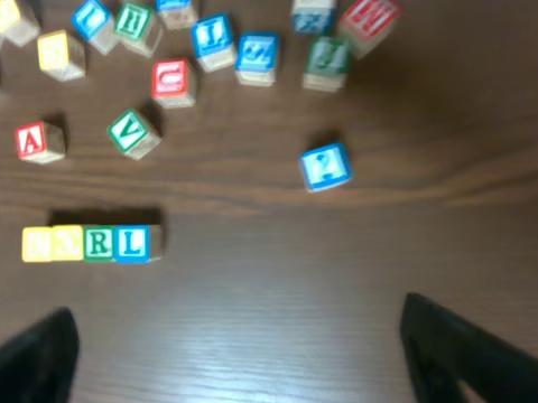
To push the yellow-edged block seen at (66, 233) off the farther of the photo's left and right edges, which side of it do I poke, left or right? Left.
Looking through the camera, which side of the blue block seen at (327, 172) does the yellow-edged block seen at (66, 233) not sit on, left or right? Right.
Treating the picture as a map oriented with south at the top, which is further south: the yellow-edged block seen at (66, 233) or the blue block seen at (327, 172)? The blue block.
